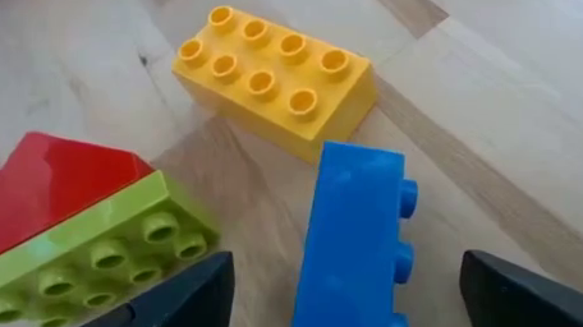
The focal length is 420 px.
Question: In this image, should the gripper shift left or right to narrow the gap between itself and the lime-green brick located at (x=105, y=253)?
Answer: left

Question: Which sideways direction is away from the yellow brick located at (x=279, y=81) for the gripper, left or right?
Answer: right

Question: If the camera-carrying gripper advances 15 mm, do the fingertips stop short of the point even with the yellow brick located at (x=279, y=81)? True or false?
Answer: true

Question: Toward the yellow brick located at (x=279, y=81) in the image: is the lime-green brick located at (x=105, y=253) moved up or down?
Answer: up

